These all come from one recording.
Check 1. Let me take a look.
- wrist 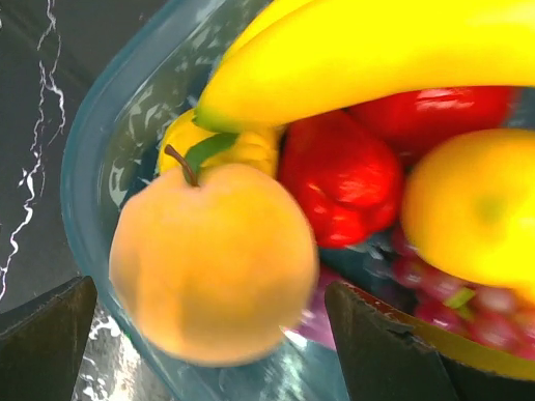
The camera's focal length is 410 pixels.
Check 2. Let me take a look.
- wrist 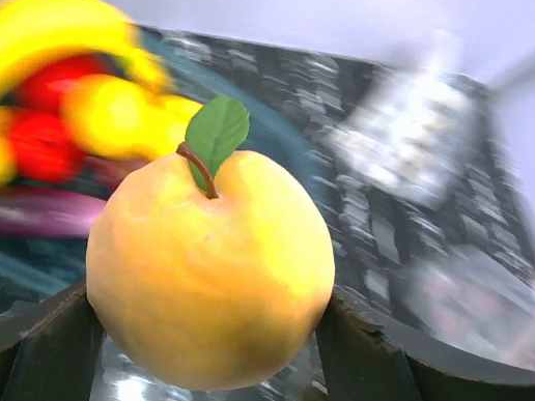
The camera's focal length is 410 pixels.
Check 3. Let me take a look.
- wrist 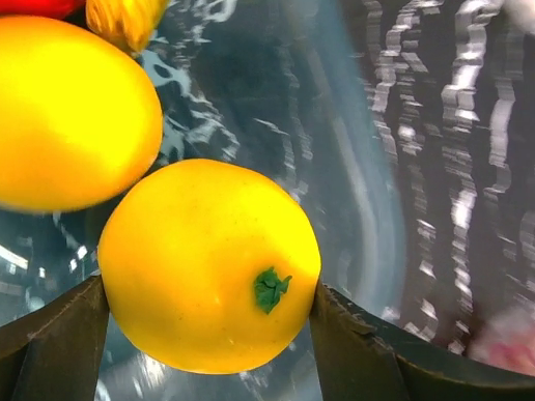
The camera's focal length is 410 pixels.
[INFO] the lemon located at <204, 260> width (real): 3 inches
